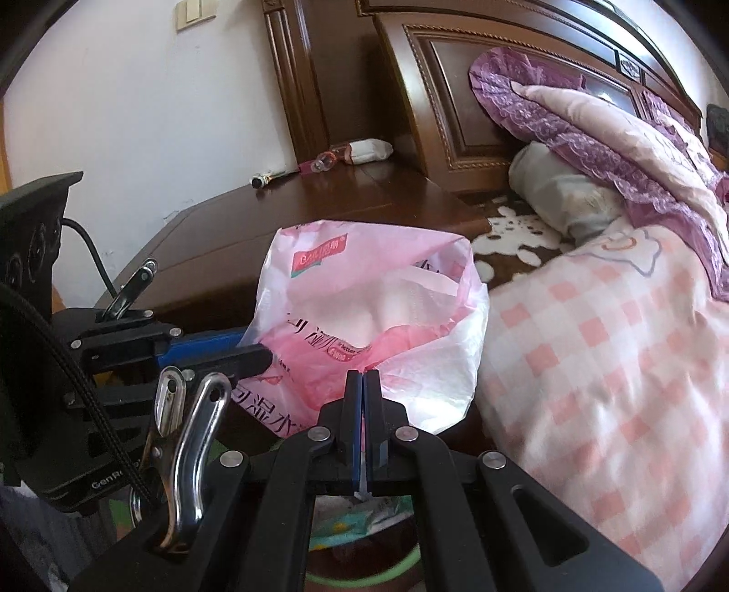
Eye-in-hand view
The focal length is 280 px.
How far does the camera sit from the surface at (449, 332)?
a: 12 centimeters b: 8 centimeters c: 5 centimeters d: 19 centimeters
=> a
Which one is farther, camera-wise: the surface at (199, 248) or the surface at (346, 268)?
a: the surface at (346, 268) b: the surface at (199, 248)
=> b
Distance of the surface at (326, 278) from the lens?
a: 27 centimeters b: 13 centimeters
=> b
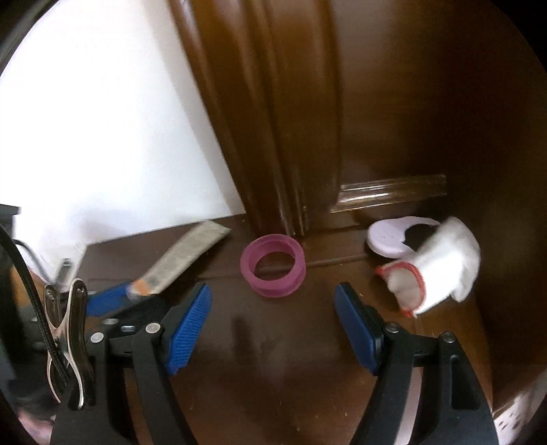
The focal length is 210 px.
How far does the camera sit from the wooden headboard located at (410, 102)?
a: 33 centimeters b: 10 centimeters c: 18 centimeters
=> b
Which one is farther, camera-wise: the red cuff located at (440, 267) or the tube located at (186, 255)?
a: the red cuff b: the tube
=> b
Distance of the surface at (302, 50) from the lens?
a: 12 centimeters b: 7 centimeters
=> b
